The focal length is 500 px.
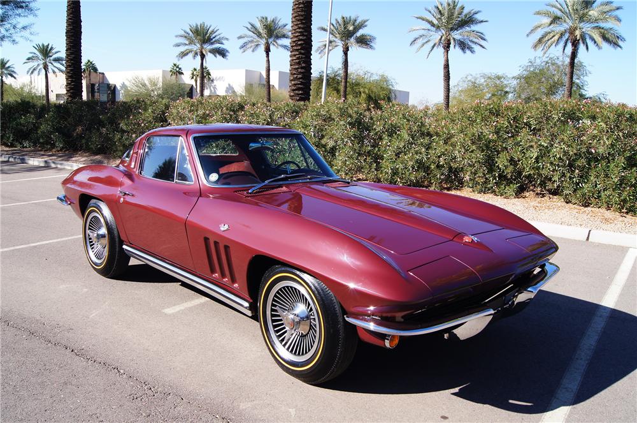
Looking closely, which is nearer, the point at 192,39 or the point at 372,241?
the point at 372,241

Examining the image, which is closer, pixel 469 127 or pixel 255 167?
pixel 255 167

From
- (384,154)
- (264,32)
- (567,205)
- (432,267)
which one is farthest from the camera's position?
(264,32)

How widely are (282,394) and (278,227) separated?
1044mm

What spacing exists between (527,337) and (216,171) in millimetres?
2863

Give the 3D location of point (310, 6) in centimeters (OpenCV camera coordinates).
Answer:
(-25, -643, 1581)

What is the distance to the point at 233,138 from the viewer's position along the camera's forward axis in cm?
447

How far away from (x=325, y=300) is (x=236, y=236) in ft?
2.93

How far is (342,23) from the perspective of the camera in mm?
43625

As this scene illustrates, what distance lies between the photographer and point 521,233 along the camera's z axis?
3686mm

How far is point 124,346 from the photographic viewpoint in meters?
3.74

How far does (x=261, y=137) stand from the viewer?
461 centimetres

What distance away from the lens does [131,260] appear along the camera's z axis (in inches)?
231

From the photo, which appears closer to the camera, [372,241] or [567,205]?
[372,241]

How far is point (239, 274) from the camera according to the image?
11.6ft

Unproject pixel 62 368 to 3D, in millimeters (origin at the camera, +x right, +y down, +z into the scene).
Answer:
(-1727, 1058, 3404)

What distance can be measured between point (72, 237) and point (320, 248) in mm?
5266

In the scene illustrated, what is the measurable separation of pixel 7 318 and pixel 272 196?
2.49 m

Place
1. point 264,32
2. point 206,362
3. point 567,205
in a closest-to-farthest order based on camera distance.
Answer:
point 206,362
point 567,205
point 264,32

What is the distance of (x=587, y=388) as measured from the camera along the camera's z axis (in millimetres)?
3256

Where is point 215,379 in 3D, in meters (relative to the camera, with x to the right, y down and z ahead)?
(-0.67, 1.10, 3.29)

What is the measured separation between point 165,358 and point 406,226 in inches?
76.0

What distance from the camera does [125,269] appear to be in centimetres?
517
